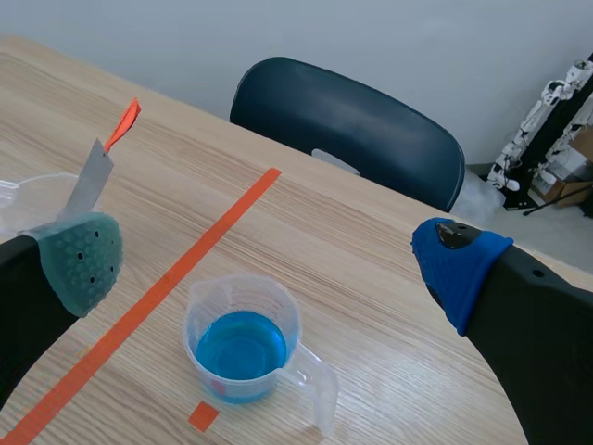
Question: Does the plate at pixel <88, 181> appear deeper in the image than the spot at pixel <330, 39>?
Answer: no

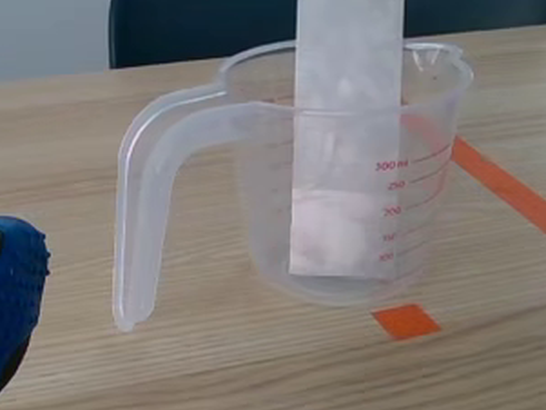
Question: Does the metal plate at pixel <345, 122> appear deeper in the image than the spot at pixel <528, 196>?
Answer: no

